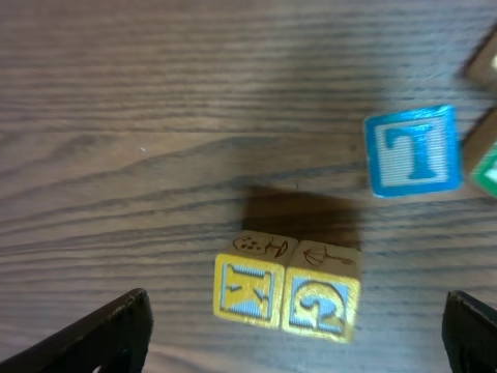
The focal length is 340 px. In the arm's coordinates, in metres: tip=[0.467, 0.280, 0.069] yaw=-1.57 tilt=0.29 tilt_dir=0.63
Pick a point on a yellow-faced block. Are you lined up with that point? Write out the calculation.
Yellow-faced block: at (322, 278)
Where the gripper would land: (319, 231)
Error right in the picture ≈ 0.005 m
Error up in the picture ≈ -0.008 m
Picture right, in the arm's axes = (cos(yaw), sin(yaw)) = (cos(-1.57), sin(-1.57)) = (0.001, -1.000)
Picture up, in the arm's axes = (-sin(yaw), cos(yaw)) = (1.000, 0.001)
Move = error right × picture right + error up × picture up = 0.005 × (0.001, -1.000) + (-0.008) × (1.000, 0.001) = (-0.008, -0.005) m
Goal = tip + move = (0.467, 0.280) + (-0.008, -0.005) = (0.459, 0.275) m
Distance to move = √((-0.008)² + (-0.005)²) = 0.009 m
Lined up (within 0.02 m)? 0.009 < 0.02, so yes
